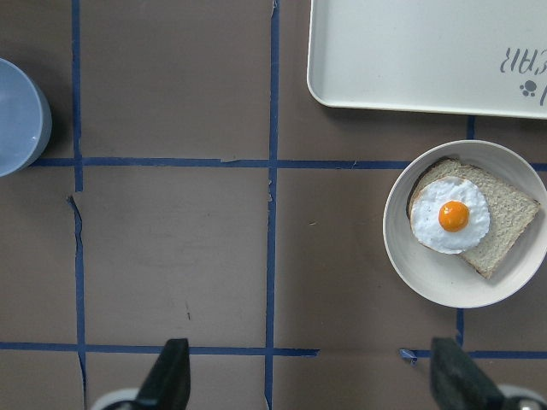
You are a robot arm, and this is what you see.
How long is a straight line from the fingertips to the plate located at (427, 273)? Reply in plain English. From the fingertips, the distance to the plate located at (427, 273) comes to 37.3 centimeters.
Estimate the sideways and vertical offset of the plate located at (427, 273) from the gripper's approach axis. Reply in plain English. To center the plate located at (427, 273) on the tool axis, the gripper moves 17.2 centimeters right and 6.2 centimeters down.
